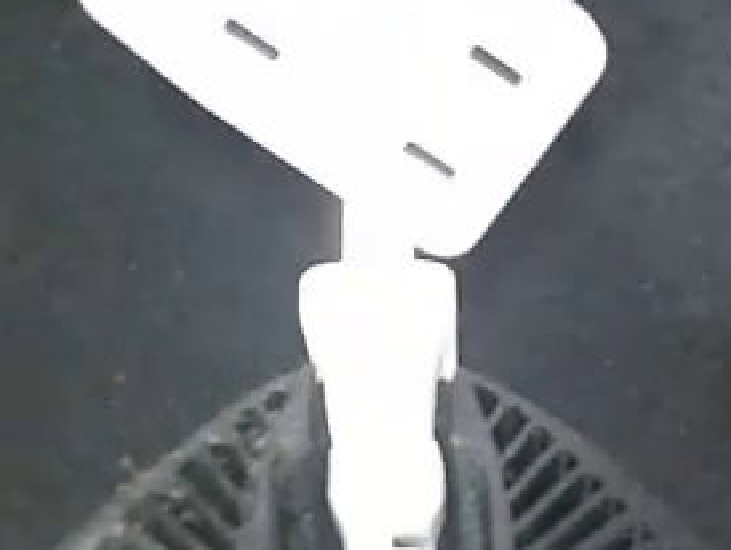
The distance from the camera to the surface at <414, 185> is 13.5 centimetres.
The range from the camera to the surface at <686, 297> is 14.6 centimetres.
The distance between the lens and the surface at <569, 182> is 14.2 centimetres.
A string stretched from the surface at <30, 508> to the surface at <686, 297> would measure 8.8 centimetres.
The camera sees the surface at <92, 375> at a depth of 15.4 centimetres.
From the lens, the surface at <81, 305> is about 15.1 centimetres away.
The camera is separated from the surface at <30, 508> by 16.0 centimetres.
